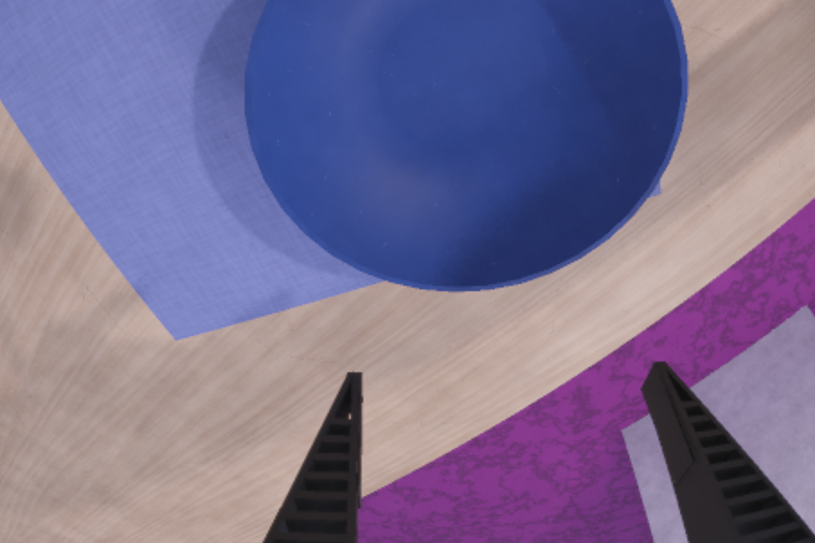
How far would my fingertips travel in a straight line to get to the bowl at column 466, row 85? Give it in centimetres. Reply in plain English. 15 centimeters away.
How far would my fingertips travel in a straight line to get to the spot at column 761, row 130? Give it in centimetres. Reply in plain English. 22 centimeters away.
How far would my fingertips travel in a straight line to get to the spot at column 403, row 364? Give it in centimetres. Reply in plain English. 22 centimeters away.
